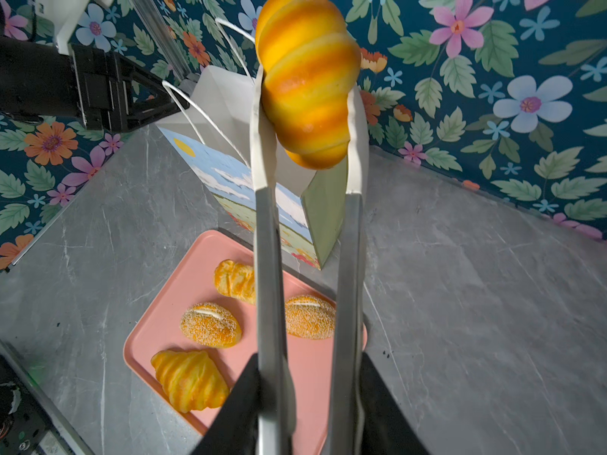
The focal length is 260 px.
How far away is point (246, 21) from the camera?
52.0 cm

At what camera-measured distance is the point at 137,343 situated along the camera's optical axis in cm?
49.2

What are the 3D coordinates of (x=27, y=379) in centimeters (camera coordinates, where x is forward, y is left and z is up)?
(49.9, 51.8, -26.6)

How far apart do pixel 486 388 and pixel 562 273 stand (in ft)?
0.756

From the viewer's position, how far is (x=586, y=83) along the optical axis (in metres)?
0.305

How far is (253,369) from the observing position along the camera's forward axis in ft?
0.239

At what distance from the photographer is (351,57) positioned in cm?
10.8

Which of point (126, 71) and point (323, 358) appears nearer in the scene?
point (126, 71)

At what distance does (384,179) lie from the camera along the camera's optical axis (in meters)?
0.545

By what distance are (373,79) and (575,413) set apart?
0.581 meters

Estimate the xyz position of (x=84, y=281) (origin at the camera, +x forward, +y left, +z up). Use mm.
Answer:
(560, 470, -107)

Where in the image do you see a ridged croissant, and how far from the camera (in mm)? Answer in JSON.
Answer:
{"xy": [306, 86], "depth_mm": 106}

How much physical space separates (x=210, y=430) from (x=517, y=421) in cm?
50.9

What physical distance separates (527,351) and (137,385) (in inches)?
25.77

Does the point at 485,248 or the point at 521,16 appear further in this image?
the point at 485,248

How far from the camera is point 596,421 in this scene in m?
0.359

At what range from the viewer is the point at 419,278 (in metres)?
0.463

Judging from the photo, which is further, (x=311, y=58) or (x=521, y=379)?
(x=521, y=379)
